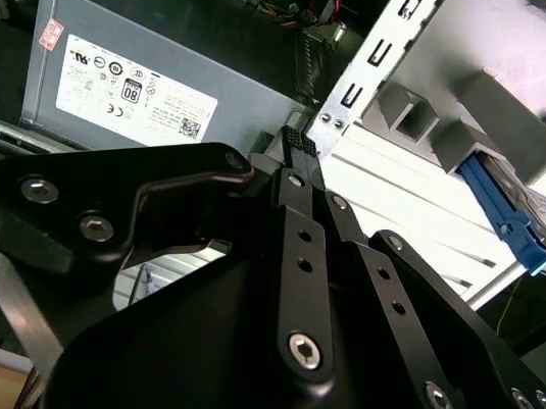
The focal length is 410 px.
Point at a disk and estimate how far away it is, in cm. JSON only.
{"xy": [506, 220], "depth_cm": 27.7}
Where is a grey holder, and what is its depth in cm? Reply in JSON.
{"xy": [472, 108], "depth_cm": 32.9}
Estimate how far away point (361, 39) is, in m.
0.175
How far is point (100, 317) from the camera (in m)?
0.069
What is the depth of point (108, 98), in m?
0.208
